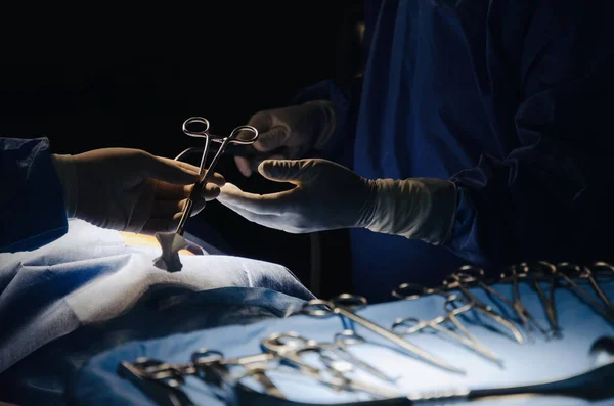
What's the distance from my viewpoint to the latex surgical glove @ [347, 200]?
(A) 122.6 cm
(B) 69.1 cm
A
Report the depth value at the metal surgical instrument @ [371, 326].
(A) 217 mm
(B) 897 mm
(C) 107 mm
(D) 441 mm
B
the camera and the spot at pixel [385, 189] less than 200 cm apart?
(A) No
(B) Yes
B
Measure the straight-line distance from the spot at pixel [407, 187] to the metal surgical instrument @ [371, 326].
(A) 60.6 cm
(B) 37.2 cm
B
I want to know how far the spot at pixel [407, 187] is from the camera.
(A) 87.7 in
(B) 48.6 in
B
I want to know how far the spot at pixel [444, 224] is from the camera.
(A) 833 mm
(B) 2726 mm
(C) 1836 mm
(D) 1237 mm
D
